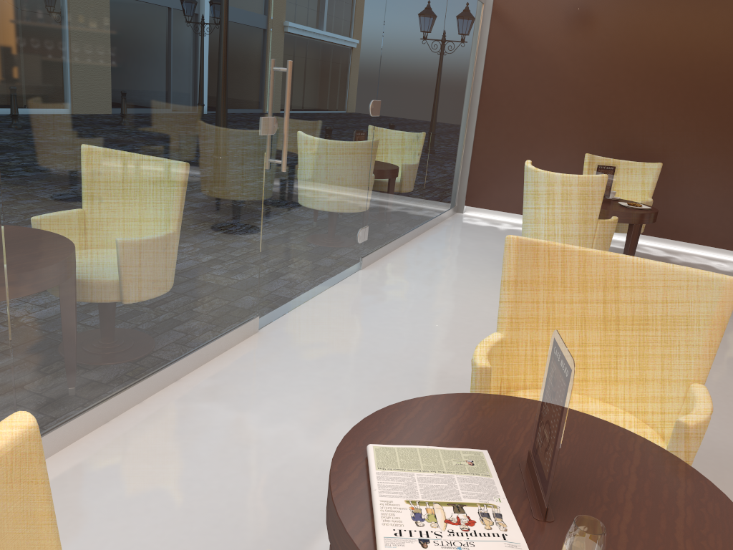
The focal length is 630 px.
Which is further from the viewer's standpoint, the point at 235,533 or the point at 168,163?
the point at 168,163

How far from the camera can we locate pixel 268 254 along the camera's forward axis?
3.73 metres

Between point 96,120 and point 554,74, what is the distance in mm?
6266

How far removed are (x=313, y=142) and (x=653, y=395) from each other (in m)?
2.59

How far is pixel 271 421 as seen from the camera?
2.82 metres

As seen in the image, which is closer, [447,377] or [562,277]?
[562,277]

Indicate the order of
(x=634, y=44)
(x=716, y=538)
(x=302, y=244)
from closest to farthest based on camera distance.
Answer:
(x=716, y=538) → (x=302, y=244) → (x=634, y=44)

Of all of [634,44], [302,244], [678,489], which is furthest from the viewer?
[634,44]

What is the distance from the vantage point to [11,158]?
2.03m

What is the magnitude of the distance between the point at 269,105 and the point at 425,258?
8.98ft

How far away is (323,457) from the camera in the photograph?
2582mm

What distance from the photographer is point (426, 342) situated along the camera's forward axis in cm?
387

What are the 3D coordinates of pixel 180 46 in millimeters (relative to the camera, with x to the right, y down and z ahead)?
(-783, -961, 2667)

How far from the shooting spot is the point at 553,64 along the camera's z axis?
7397 mm

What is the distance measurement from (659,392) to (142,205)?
2.09 metres

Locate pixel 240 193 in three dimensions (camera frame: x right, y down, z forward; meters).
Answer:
(-0.66, -0.43, 3.33)

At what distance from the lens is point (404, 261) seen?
5.63 metres

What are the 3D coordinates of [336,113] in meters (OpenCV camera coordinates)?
(-0.20, -1.08, 4.23)

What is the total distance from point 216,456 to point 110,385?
0.57 m

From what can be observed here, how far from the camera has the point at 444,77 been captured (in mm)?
6477

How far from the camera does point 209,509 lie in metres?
2.21

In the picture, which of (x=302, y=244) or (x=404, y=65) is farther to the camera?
(x=404, y=65)

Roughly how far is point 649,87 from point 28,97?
6741 mm
